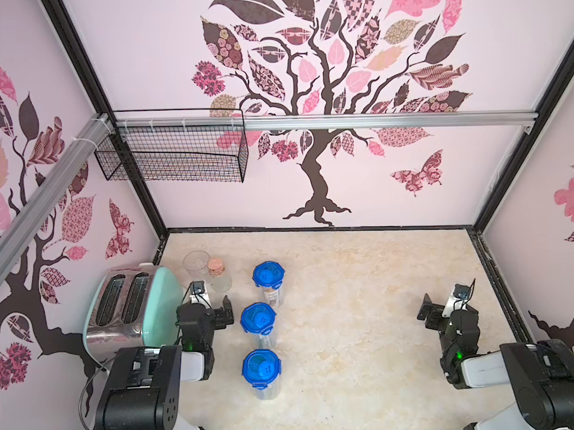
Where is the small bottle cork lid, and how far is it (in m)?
(216, 266), 0.991 m
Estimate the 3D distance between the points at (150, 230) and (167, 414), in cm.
89.2
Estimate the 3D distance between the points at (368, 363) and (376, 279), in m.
0.288
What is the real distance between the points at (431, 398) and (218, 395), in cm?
54.6
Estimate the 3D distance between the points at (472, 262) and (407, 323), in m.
0.351
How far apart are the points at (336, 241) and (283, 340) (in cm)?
42.8
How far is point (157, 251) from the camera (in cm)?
124.2
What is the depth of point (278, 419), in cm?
82.6
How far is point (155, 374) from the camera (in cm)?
48.7
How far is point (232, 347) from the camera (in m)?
0.946
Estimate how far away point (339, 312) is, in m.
1.025
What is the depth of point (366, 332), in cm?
97.7
